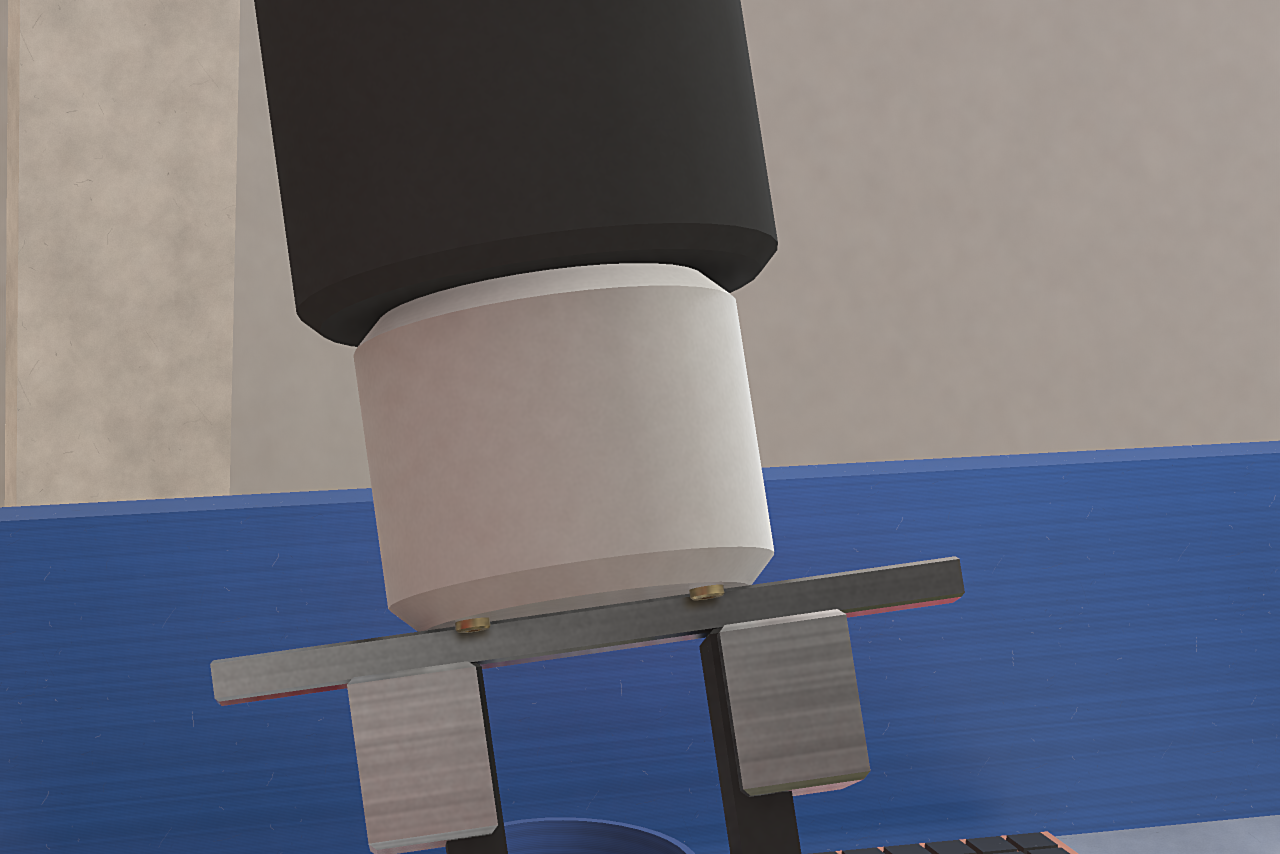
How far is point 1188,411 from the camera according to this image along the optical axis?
3464 millimetres

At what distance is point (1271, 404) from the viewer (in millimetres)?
3412

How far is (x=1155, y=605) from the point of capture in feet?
5.182

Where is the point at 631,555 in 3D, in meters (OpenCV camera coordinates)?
(-0.001, 0.018, 0.508)

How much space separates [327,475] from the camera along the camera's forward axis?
13.489ft

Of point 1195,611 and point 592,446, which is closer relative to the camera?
point 592,446

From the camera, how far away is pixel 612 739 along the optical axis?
1.497 meters

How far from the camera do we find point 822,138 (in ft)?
11.987

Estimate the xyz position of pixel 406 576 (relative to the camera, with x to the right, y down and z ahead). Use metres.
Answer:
(-0.033, 0.021, 0.521)

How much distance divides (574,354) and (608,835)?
76.0 centimetres

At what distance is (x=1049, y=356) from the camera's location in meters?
3.543

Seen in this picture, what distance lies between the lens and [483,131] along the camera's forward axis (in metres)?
0.508

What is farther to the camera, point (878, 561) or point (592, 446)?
point (878, 561)

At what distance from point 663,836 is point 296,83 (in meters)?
0.747

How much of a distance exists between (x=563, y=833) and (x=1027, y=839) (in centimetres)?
33.4

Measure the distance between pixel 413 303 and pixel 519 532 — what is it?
3.9cm

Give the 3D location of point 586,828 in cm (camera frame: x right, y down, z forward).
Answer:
(-1.8, 13.8, 125.8)

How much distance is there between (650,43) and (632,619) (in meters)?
0.083

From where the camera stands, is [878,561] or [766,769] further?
[878,561]

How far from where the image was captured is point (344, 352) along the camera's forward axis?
4067 millimetres

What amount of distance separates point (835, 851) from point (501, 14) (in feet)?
3.372
